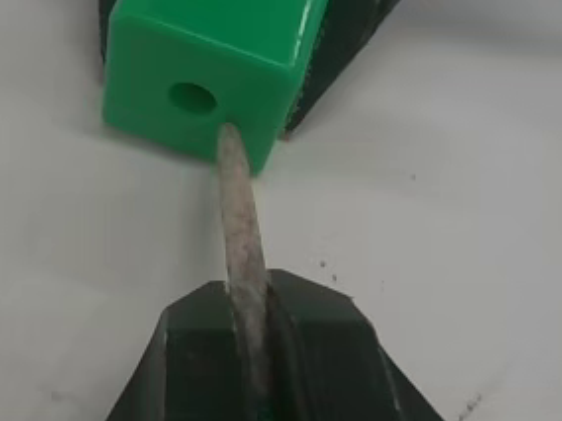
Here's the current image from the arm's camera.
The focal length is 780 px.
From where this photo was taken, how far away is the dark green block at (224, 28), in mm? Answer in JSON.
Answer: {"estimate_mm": 114}
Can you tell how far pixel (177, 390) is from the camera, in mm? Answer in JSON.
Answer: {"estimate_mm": 65}
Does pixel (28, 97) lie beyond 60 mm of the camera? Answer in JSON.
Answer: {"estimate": true}
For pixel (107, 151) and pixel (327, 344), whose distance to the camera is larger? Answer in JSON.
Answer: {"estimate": "pixel (107, 151)"}
